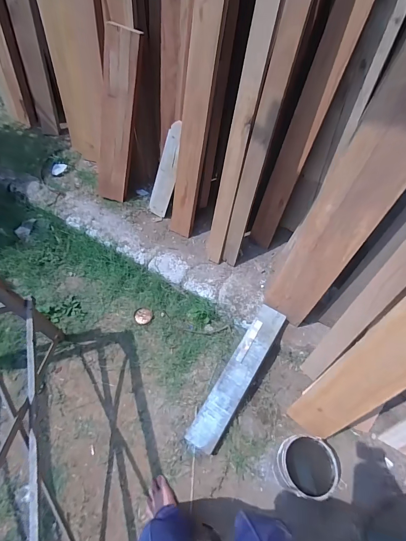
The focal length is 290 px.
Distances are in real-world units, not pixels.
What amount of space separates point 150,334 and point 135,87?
1182 millimetres

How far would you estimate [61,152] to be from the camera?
2047 mm

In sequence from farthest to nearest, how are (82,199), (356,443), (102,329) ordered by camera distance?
(82,199), (102,329), (356,443)

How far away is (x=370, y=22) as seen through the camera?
100.6 cm

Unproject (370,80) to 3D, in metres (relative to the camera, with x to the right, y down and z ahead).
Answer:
(0.625, -0.709, 1.093)

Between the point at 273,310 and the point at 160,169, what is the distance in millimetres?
923

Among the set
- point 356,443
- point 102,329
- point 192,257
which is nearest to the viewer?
point 356,443

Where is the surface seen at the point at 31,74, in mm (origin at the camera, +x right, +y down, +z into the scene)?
(-1116, -1277, 1908)

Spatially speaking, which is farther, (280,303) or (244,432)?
(280,303)

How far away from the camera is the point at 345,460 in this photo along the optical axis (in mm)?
1175

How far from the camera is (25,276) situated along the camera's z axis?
1.625 metres

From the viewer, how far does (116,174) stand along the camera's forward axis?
5.493ft

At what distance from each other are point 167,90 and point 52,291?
1.177 meters

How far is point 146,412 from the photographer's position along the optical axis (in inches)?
48.69

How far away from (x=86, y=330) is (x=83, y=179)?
100.1cm

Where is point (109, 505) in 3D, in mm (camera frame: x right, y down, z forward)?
(-341, 861, 1073)

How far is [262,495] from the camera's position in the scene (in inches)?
42.94

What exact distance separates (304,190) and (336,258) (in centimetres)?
54.9

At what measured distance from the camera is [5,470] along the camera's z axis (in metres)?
1.110

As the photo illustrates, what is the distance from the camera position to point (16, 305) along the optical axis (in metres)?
1.105

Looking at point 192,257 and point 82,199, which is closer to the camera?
point 192,257

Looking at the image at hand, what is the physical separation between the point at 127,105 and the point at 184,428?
1.507 m

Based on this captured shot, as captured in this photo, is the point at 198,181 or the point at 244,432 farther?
the point at 198,181
